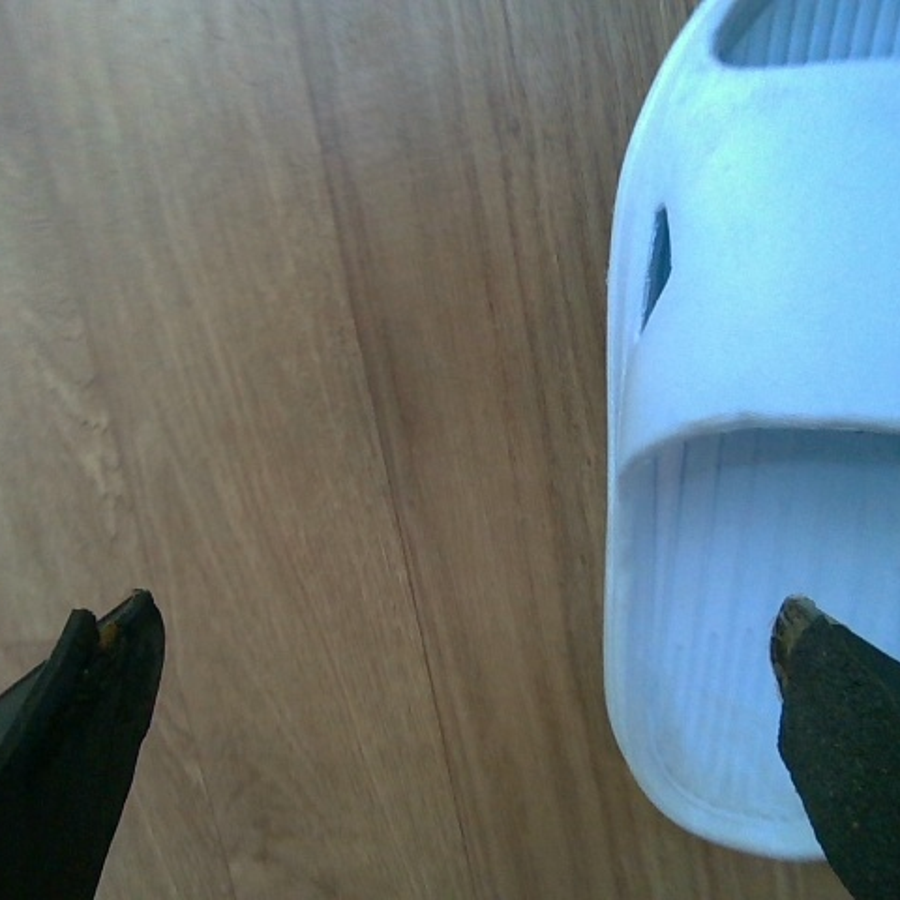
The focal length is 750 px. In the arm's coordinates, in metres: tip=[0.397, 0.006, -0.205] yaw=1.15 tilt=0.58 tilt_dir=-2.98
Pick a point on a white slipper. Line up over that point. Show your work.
White slipper: pixel (870, 477)
Going straight down, the gripper lands at: (564, 513)
Error right in the picture ≈ 0.079 m
Error up in the picture ≈ 0.015 m
Picture right, in the arm's axes = (cos(yaw), sin(yaw)) = (cos(1.15), sin(1.15)) = (0.408, 0.913)
Picture up, in the arm's axes = (-sin(yaw), cos(yaw)) = (-0.913, 0.408)
Move = error right · picture right + error up · picture up = 0.079 · (0.408, 0.913) + 0.015 · (-0.913, 0.408) = (0.019, 0.078) m
Goal = tip + move = (0.397, 0.006) + (0.019, 0.078) = (0.416, 0.084) m
Length of the move = √(0.019² + 0.078²) = 0.080 m
Lined up to begin with (within 0.02 m)? 0.080 ≥ 0.02, so no
